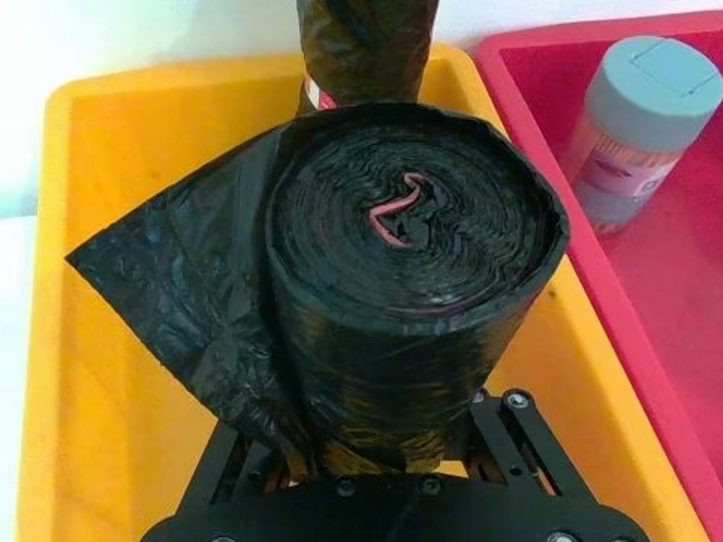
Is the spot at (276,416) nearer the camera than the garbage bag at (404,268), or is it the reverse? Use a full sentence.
In this photo, of the spot at (276,416) and the garbage bag at (404,268), the one closer to the camera is the garbage bag at (404,268).

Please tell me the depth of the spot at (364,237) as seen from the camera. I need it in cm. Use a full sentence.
Seen from the camera, the spot at (364,237) lies at a depth of 10.4 centimeters.

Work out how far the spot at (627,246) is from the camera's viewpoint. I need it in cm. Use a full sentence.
The z-distance from the camera to the spot at (627,246) is 31.2 centimeters.

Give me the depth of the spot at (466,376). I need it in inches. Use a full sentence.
The spot at (466,376) sits 4.3 inches from the camera.

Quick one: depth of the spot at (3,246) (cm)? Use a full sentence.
The distance from the camera to the spot at (3,246) is 28.9 centimeters.

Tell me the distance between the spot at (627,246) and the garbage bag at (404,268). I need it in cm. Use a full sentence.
The 3D distance between the spot at (627,246) and the garbage bag at (404,268) comes to 25.1 centimeters.

